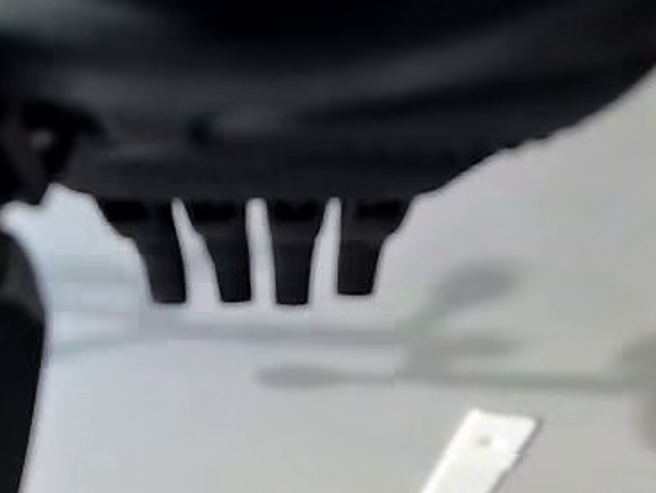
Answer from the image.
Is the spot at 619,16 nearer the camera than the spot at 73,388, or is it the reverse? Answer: The spot at 619,16 is closest.
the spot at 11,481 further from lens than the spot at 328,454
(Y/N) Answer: N.
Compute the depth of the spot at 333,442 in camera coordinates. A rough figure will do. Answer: Somewhere near 57 cm.
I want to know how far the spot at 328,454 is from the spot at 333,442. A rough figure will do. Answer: They're about 2 cm apart.
